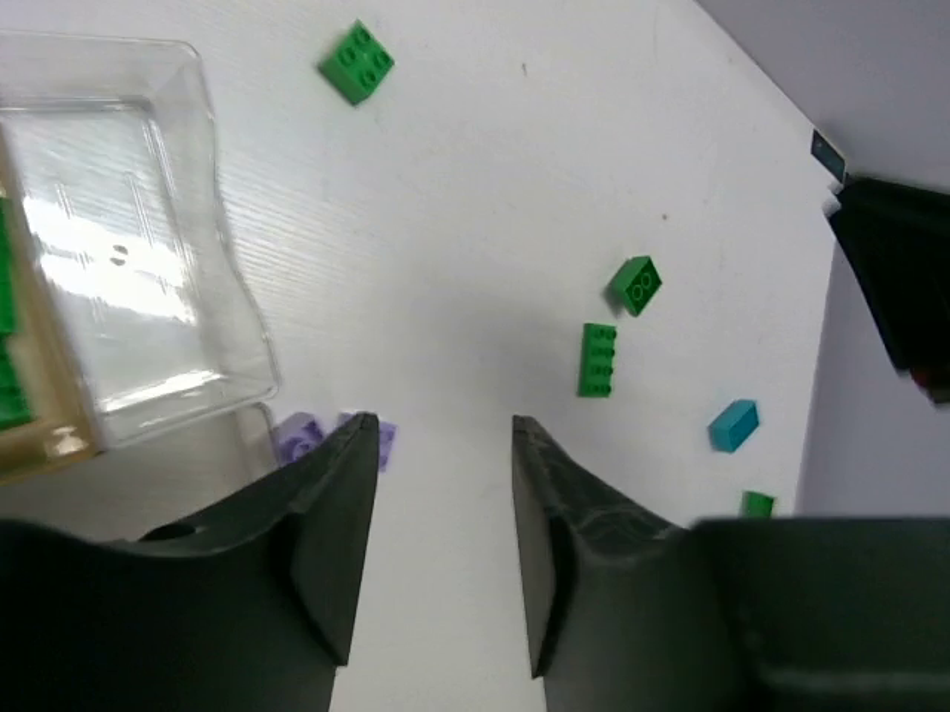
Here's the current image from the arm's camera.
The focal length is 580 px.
gripper opening for the teal lego:
40 mm
lens-to-tan block distance:
257 mm
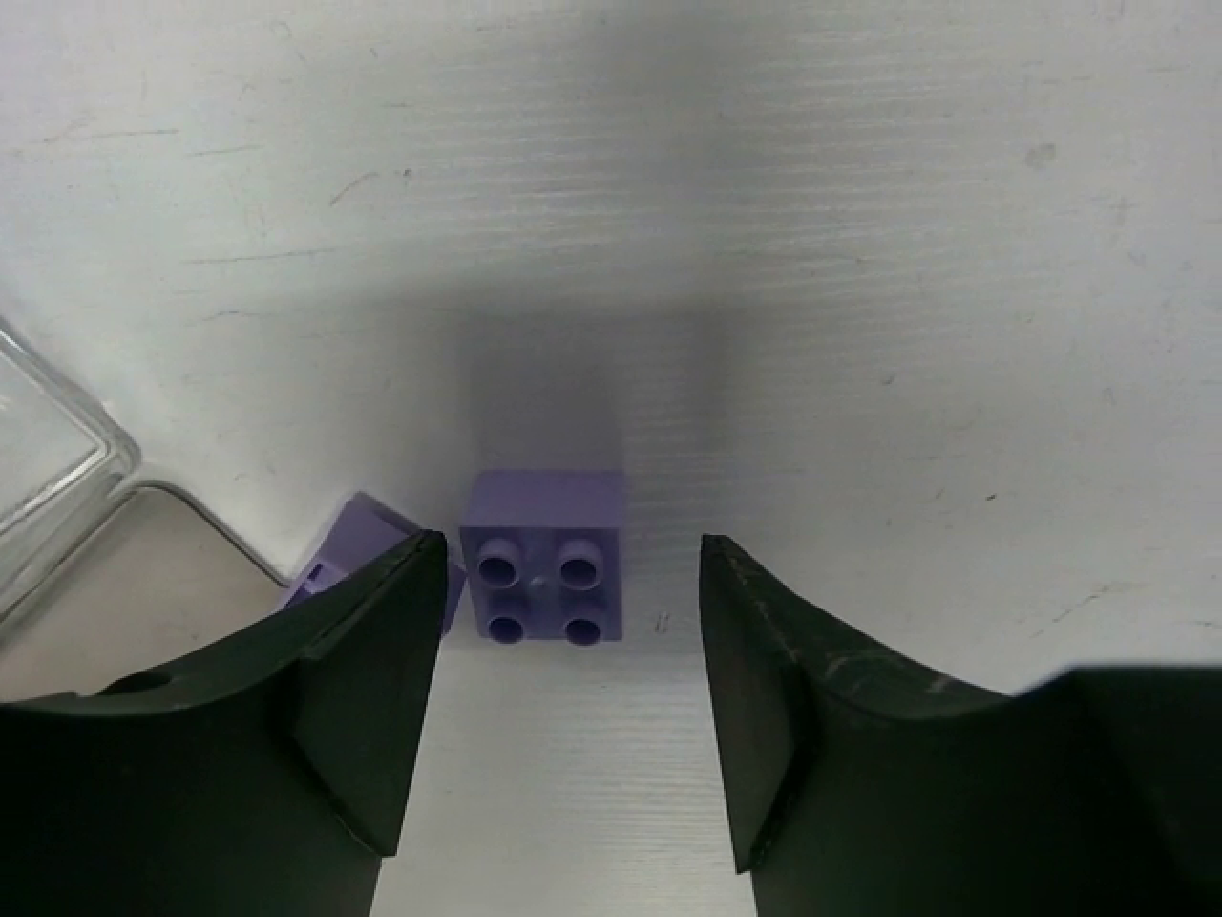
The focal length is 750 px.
gripper opening for the light purple brick:
31 mm
lens-to-light purple brick distance:
149 mm
